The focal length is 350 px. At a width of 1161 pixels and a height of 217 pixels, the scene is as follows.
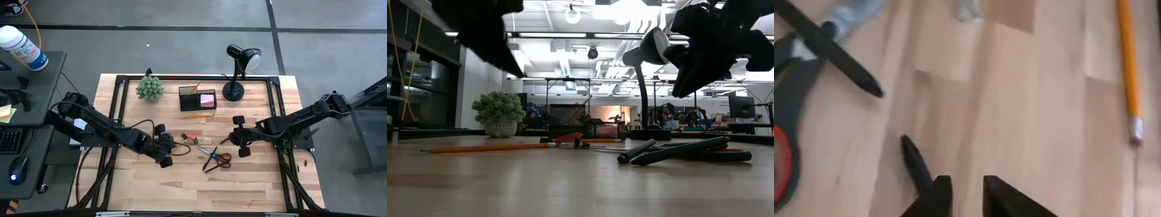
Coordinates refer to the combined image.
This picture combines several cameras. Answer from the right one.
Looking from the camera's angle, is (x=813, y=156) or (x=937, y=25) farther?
(x=937, y=25)

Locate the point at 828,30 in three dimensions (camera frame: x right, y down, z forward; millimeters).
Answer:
(-79, -44, 194)

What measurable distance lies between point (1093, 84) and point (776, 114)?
0.209 m

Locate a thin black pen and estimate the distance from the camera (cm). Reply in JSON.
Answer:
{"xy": [924, 173], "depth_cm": 19.2}

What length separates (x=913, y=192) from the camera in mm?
190

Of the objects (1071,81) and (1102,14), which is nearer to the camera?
(1071,81)

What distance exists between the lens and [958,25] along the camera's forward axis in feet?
0.758

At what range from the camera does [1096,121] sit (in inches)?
9.87

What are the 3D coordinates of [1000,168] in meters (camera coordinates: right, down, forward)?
(0.020, 0.037, 0.214)

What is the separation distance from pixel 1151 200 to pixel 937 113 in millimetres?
165

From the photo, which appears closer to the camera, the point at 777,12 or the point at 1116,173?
the point at 777,12

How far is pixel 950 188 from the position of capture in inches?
3.57

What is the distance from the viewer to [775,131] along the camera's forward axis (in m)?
0.167

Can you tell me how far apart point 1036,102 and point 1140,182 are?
95 mm

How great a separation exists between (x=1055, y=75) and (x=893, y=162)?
5.09 inches

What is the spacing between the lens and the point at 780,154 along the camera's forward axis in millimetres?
169

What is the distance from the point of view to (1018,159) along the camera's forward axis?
0.220 meters

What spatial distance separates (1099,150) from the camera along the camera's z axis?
0.245 meters
